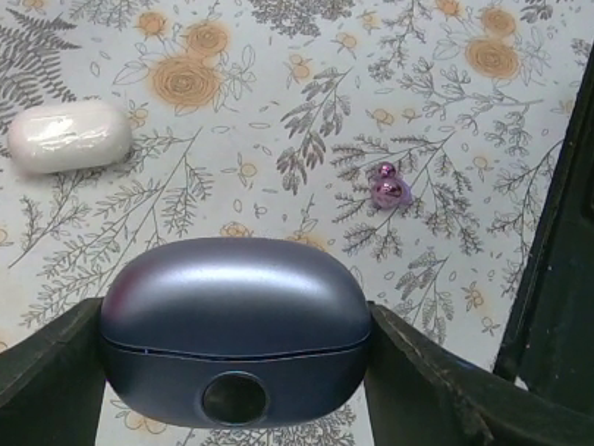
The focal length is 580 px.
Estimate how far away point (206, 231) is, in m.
0.320
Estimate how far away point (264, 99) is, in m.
0.369
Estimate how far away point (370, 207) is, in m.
0.339
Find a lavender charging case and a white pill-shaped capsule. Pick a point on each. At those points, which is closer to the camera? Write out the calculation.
Lavender charging case: pixel (229, 332), depth ~ 12.2 cm
White pill-shaped capsule: pixel (79, 134), depth ~ 31.3 cm
Comparison: 12.2 < 31.3
Answer: lavender charging case
